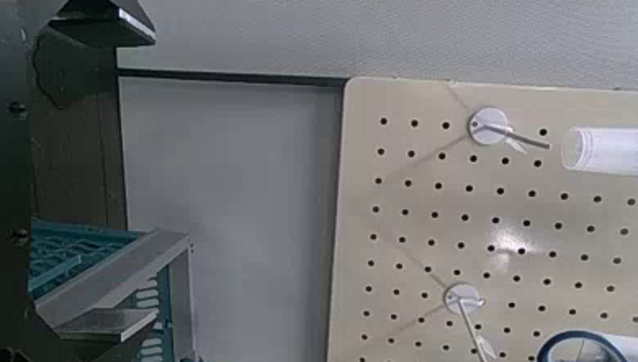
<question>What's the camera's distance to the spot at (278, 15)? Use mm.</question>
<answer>Looks like 355 millimetres.</answer>
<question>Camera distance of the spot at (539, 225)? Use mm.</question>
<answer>I'd estimate 331 millimetres.</answer>
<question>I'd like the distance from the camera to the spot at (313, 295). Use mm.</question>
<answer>Approximately 414 millimetres.</answer>
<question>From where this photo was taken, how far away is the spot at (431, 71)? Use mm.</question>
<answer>It's roughly 345 millimetres from the lens.</answer>
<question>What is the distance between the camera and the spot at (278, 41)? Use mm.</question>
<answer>The spot at (278, 41) sits about 361 millimetres away.</answer>
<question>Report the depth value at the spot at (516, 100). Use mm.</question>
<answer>Roughly 312 millimetres.</answer>
